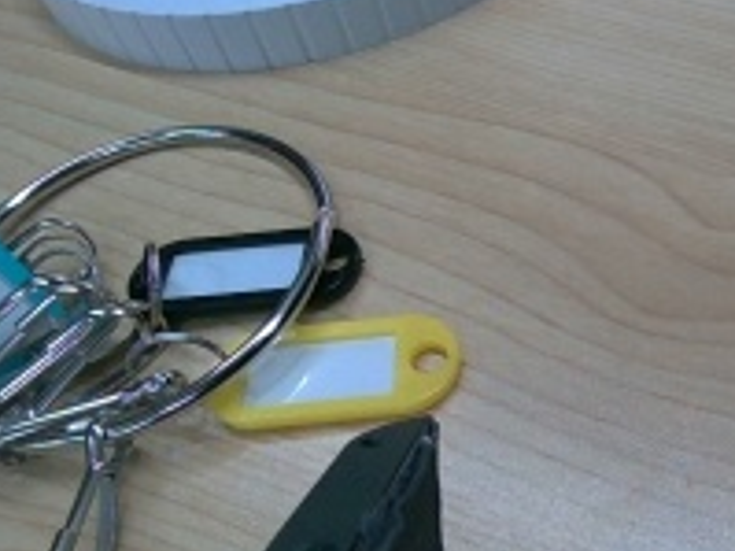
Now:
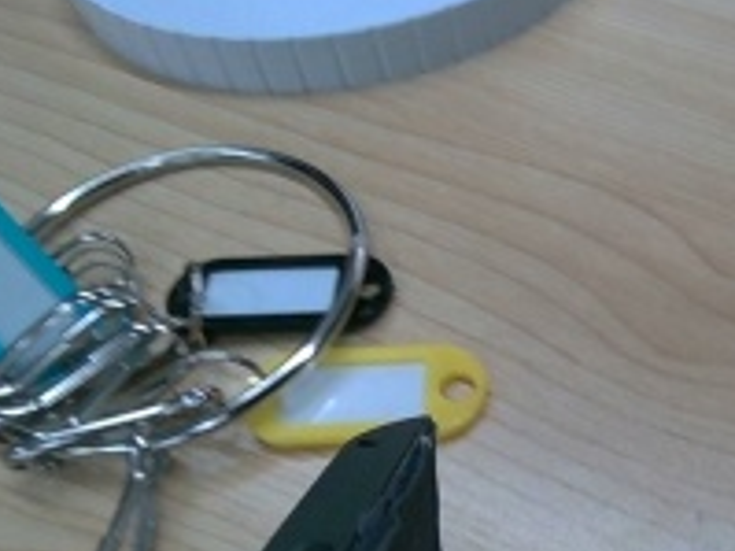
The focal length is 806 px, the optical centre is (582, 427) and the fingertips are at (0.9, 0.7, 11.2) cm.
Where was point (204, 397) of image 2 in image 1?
[166, 382]
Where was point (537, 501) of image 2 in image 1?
[516, 473]
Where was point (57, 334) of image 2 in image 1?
[12, 325]
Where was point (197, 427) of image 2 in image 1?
[159, 413]
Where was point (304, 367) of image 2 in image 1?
[266, 346]
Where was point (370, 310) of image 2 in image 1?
[337, 284]
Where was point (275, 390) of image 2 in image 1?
[237, 370]
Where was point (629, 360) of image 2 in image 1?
[610, 321]
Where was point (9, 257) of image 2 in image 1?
out of view
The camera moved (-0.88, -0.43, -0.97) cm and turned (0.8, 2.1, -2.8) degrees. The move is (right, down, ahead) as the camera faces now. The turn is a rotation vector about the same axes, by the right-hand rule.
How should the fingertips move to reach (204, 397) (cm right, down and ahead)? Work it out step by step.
Same point in image 1: (166, 382)
Lens distortion: small
With the camera's turn undone = (166, 382) rotated by (-0.8, -2.1, 2.8) degrees = (131, 371)
Shift in x = 131 − 204 = -73 px
Pixels from centre = 131 − 582 = -451 px
Depth = (focal length × move right − pixels from centre × move ahead) ÷ shift = (806 × (-0.88) − (-451) × (-0.97)) ÷ (-73) = (-709.28 − 437.47) ÷ (-73) = -1146.75 ÷ (-73) = 15.7 cm
Right of the camera = (x − centre x) × depth ÷ focal length = (204 − 582) × 15.7 ÷ 806 = -7.4 cm
Down from the camera = (y − centre y) × depth ÷ focal length = (397 − 427) × 15.7 ÷ 806 = -0.6 cm
From the fingertips = (right, down, depth) − fingertips = (-7.4, -0.6, 15.7) − (0.9, 0.7, 11.2) = (-8.3, -1.3, 4.5) cm
Would the fingertips close on that exact spot? no
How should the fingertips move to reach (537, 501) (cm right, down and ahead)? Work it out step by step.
Same point in image 1: (516, 473)
Lens distortion: small
With the camera's turn undone = (516, 473) rotated by (-0.8, -2.1, 2.8) degrees = (484, 480)
Shift in x = 484 − 537 = -53 px
Pixels from centre = 484 − 582 = -98 px
Depth = (focal length × move right − pixels from centre × move ahead) ÷ shift = (806 × (-0.88) − (-98) × (-0.97)) ÷ (-53) = (-709.28 − 95.06) ÷ (-53) = -804.34 ÷ (-53) = 15.2 cm
Right of the camera = (x − centre x) × depth ÷ focal length = (537 − 582) × 15.2 ÷ 806 = -0.8 cm
Down from the camera = (y − centre y) × depth ÷ focal length = (501 − 427) × 15.2 ÷ 806 = 1.4 cm
From the fingertips = (right, down, depth) − fingertips = (-0.8, 1.4, 15.2) − (0.9, 0.7, 11.2) = (-1.7, 0.7, 4.0) cm
Would the fingertips close on that exact spot? no
